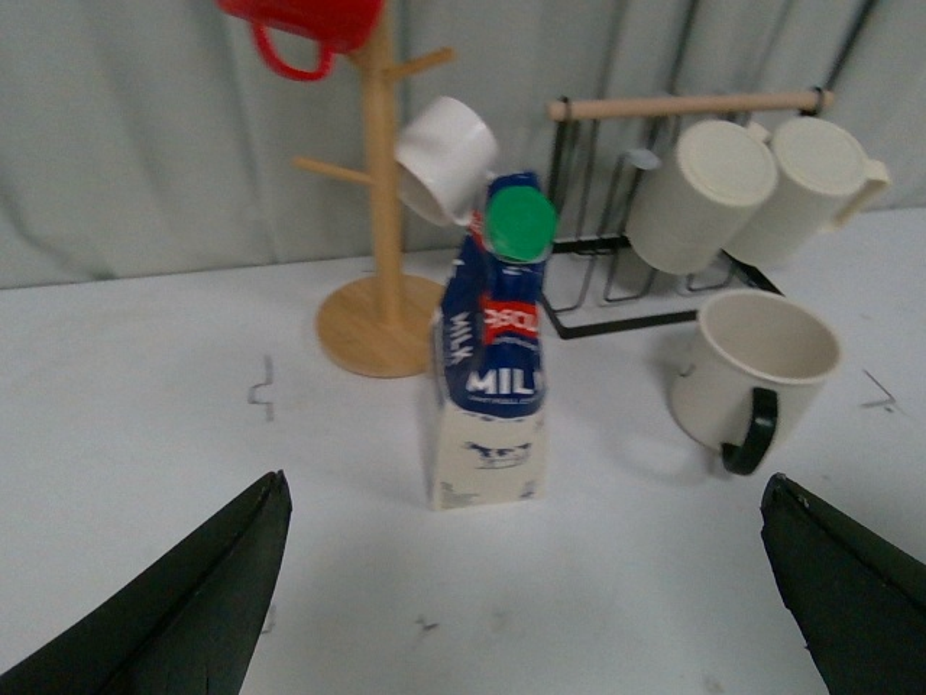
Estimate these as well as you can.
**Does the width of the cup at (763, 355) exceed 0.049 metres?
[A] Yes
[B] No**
A

